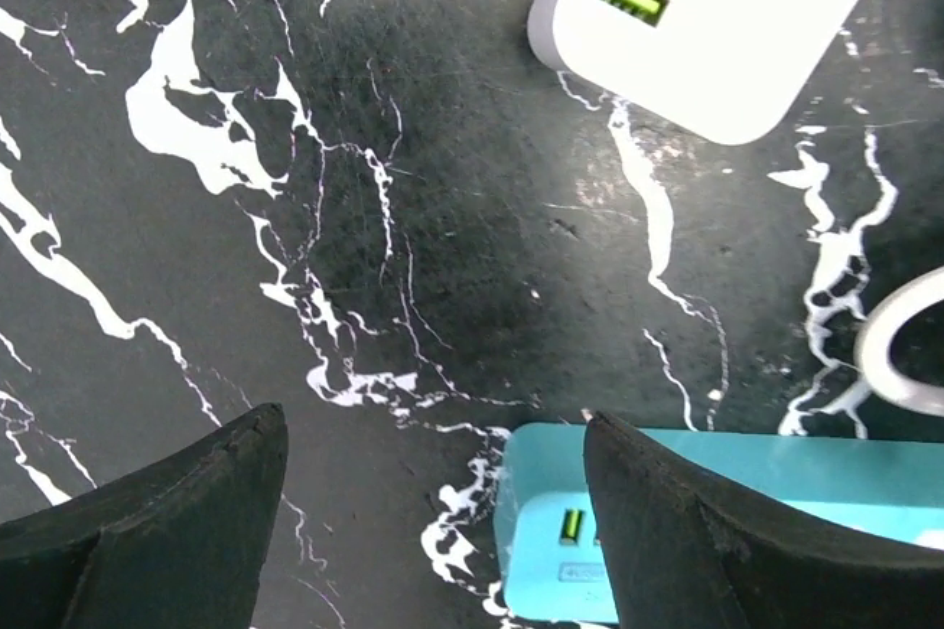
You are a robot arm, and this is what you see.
Horizontal move in the image needed to bring the teal power strip at pixel (898,491) to the white plug at pixel (708,58): left.
Distance to the camera of the teal power strip at pixel (898,491), compared with the white plug at pixel (708,58): farther.
Toward the white plug at pixel (708,58), the teal power strip at pixel (898,491) must move in the image in this vertical direction: up.
